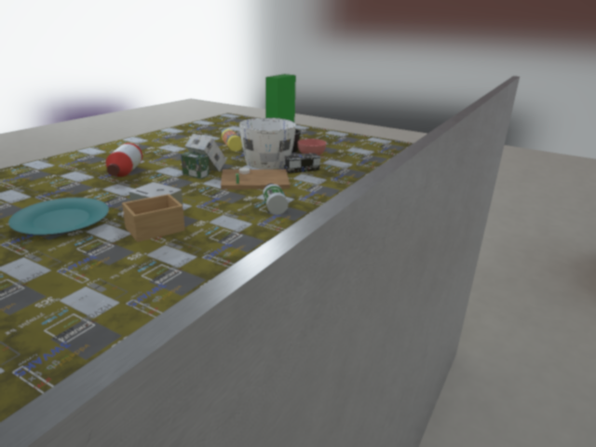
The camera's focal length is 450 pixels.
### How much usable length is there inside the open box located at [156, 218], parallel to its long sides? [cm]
8.9 cm

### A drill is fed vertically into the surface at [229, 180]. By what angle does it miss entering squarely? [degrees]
0 degrees

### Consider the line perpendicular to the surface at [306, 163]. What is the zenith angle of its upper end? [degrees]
89 degrees

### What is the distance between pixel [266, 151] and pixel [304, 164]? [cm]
11.2 cm

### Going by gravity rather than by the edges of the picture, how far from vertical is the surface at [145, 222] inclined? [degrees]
0 degrees

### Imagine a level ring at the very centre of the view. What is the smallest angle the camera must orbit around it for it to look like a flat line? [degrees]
25 degrees

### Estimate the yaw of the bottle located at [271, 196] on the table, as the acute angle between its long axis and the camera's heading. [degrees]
13 degrees

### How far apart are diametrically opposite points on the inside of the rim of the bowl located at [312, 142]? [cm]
8.7 cm

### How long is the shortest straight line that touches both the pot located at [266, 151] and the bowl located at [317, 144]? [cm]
5.1 cm

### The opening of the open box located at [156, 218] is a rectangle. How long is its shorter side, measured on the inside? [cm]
6.7 cm

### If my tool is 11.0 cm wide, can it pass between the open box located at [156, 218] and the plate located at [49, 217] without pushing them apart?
no

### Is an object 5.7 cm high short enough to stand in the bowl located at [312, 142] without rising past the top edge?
no

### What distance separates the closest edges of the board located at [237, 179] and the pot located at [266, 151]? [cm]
3.1 cm

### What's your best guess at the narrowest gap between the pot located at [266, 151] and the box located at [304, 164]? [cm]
1.0 cm

